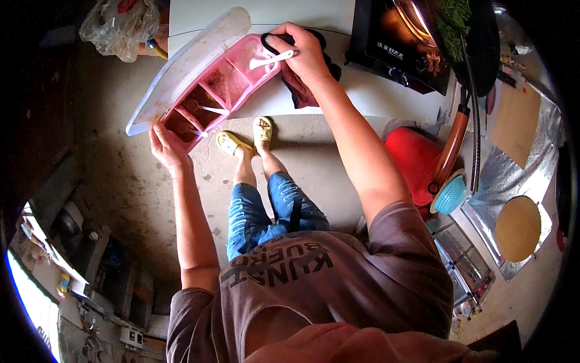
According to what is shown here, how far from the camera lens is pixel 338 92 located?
0.817 ft

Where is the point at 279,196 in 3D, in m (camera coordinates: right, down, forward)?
(-0.025, 0.027, 0.720)

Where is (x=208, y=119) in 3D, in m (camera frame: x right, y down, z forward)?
(-0.148, -0.134, 0.318)

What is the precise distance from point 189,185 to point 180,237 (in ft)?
0.352

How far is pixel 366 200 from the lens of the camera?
29.3 cm

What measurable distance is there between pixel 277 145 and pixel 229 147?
12.20 inches

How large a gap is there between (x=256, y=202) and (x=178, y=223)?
447mm

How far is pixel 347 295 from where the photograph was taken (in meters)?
0.193

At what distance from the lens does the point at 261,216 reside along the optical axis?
70.1 cm

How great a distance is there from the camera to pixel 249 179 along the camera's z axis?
0.887 metres

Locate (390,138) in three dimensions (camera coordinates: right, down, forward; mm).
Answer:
(834, -402, 1279)

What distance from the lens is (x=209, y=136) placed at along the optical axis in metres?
1.028

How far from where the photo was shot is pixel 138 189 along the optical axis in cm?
107.5

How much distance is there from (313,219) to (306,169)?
2.650 feet

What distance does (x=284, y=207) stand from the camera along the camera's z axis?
681mm

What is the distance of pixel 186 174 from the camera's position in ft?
1.009
